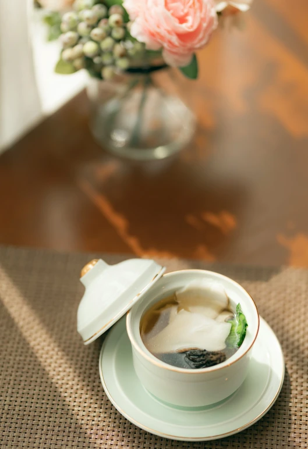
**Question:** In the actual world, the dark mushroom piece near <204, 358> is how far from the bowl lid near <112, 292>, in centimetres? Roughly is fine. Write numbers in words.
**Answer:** nine centimetres

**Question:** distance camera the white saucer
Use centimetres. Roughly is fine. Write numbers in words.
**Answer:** sixty-five centimetres

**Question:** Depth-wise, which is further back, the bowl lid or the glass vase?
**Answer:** the glass vase

